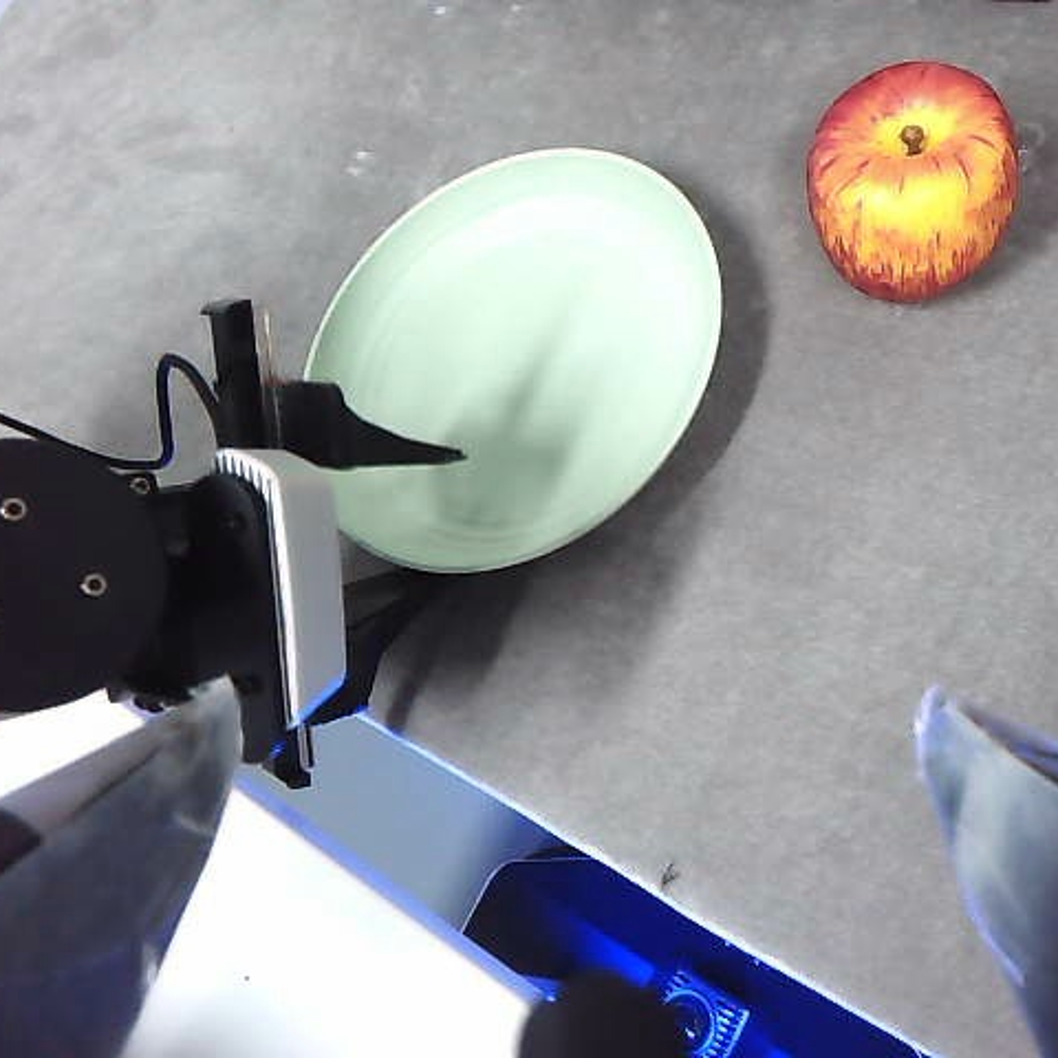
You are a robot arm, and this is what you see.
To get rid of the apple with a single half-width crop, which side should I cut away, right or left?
right
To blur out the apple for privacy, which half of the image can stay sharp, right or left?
left
